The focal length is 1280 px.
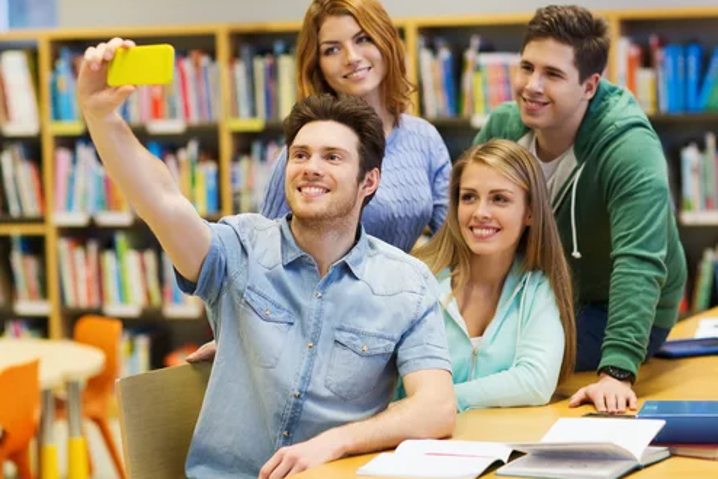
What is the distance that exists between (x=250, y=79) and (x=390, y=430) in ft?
13.3

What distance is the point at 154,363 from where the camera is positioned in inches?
255

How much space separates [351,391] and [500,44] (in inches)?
155

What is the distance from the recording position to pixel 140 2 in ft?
21.5

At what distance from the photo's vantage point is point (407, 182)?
3110 mm

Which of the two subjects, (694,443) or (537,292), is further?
(537,292)

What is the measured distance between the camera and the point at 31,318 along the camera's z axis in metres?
6.71

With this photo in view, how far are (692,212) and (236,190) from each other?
213 cm

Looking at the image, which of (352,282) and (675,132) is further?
(675,132)

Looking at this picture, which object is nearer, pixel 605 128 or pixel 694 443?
pixel 694 443

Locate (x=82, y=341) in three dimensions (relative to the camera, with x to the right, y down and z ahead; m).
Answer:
(-1.15, 0.42, 5.31)

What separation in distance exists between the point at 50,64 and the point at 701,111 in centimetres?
316

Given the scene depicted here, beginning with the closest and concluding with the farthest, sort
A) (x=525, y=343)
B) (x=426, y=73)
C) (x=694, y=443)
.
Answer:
(x=694, y=443)
(x=525, y=343)
(x=426, y=73)

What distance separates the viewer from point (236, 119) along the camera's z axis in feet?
20.0

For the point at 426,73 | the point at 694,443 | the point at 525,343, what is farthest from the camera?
the point at 426,73

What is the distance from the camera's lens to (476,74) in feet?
19.0

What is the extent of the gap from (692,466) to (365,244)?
0.75 meters

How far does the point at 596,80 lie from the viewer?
307cm

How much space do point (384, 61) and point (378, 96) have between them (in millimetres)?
94

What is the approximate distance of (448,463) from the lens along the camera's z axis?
210cm

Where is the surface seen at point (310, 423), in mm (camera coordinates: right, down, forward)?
(-90, 339, 2357)

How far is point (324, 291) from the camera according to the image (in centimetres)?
240

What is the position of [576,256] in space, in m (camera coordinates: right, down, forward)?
(0.53, 0.04, 3.12)
